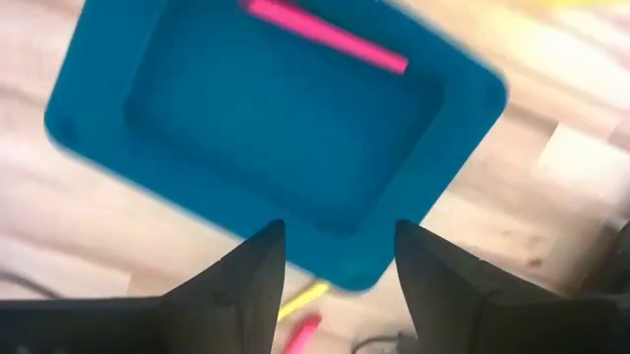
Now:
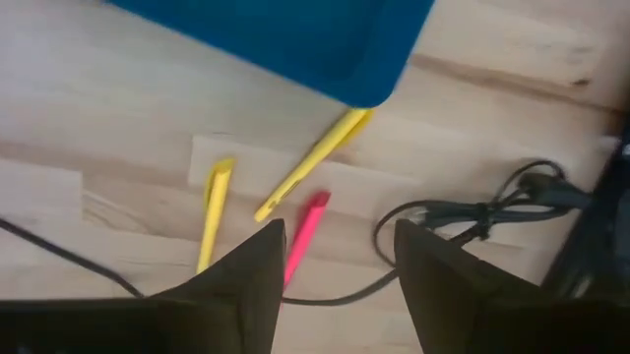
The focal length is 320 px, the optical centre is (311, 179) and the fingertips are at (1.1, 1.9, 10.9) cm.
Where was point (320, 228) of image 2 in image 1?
[311, 342]
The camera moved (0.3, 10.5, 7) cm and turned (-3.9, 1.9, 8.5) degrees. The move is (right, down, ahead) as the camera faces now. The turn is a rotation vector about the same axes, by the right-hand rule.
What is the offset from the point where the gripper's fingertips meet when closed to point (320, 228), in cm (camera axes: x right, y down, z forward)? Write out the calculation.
In image 1: (311, 342)
Lens distortion: small
Corrected for the turn = (311, 342) rotated by (3.9, -1.9, -8.5) degrees = (322, 314)
Disparity in y = 314 - 228 = 86 px
Pixels from centre = 314 - 179 = 135 px
Depth = (focal length × move down - pixels from centre × move ahead) / disparity = (320 × 10.5 - 135 × 7) / 86 = (3360 - 945) / 86 = 2415 / 86 = 28.1 cm
Right of the camera = (x - centre x) × depth / focal length = (320 - 311) × 28.1 / 320 = 0.8 cm
Down from the camera = (y - centre y) × depth / focal length = (228 - 179) × 28.1 / 320 = 4.3 cm
From the fingertips = (right, down, depth) - fingertips = (0.8, 4.3, 28.1) - (1.1, 1.9, 10.9) = (-0.3, 2.4, 17.2) cm
Would the fingertips close on that exact spot? no
